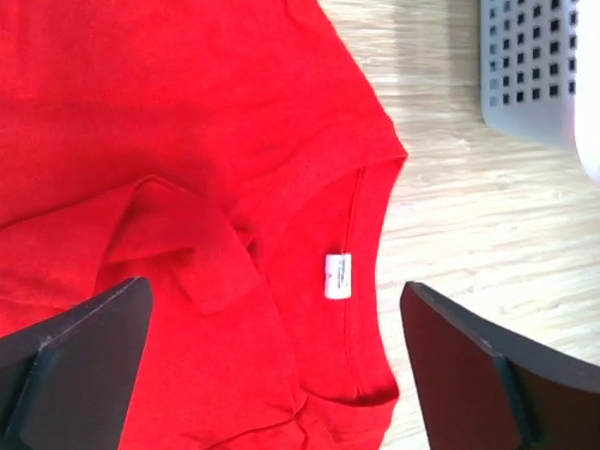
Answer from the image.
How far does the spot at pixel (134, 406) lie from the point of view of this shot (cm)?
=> 25 centimeters
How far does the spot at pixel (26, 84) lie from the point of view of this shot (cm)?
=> 21 centimeters
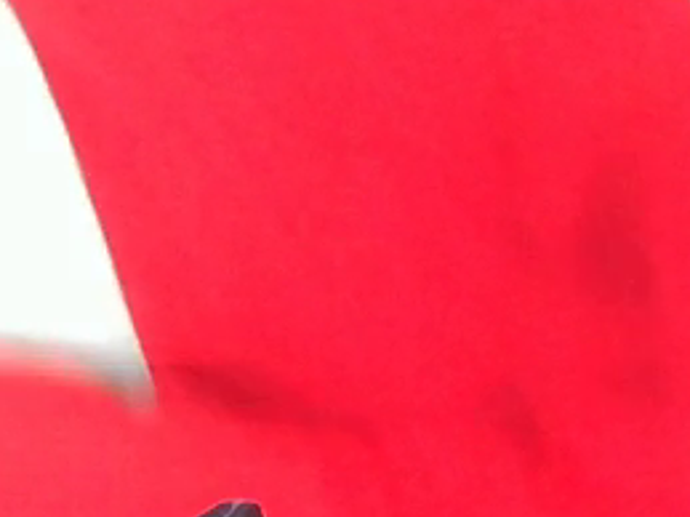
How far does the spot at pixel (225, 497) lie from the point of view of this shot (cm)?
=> 30 centimeters
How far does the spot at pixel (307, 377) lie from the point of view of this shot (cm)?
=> 29 centimeters
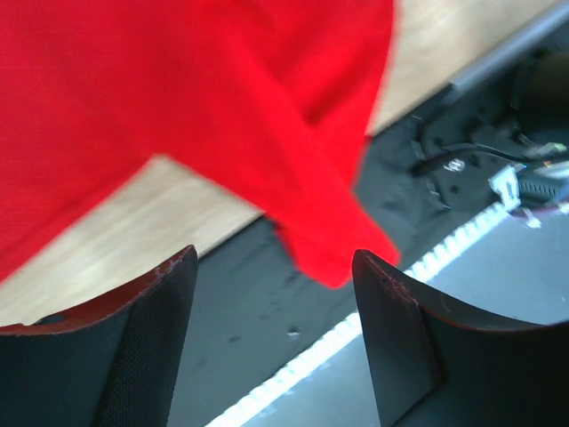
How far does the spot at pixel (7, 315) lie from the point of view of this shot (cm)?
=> 18 centimeters
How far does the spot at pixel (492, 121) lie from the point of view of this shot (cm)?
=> 25 centimeters
